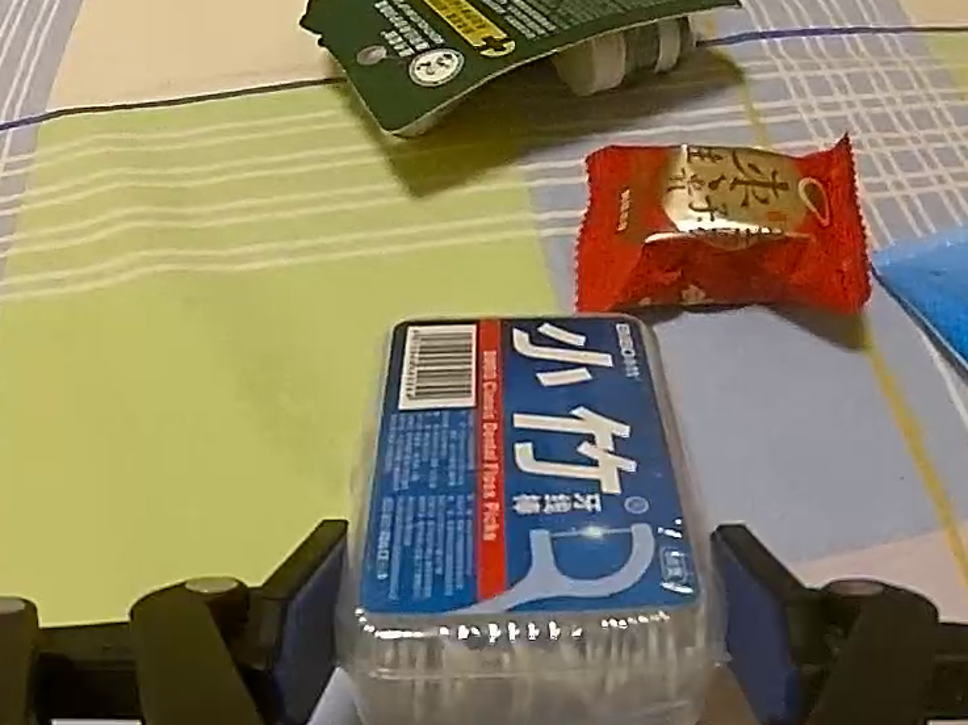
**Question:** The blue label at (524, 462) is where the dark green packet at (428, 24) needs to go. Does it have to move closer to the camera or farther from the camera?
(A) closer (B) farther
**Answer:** (A)

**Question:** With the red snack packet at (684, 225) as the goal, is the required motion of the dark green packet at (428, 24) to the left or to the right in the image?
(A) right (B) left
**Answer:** (A)

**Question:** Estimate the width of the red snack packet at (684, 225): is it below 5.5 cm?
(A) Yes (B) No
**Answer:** (A)

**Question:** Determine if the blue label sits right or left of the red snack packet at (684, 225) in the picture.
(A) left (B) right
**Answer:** (A)

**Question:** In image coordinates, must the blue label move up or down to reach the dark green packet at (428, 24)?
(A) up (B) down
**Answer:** (A)

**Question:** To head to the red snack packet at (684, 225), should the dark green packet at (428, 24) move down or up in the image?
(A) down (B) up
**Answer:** (A)

